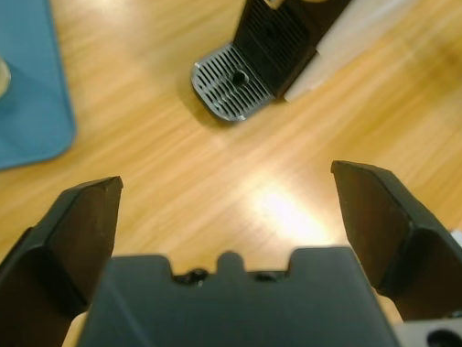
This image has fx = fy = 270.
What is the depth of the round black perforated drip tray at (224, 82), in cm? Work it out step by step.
Actual span: about 8.3 cm
Edge pixels: (205, 57), (251, 115)
Span in pixels = sqrt((251 - 205)^2 + (115 - 57)^2) = 74 px
Depth = focal length * actual span / span in pixels = 270 * 8.3 / 74 = 30.3 cm
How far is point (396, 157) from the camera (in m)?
0.370
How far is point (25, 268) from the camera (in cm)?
7.0
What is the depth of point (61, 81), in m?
0.289
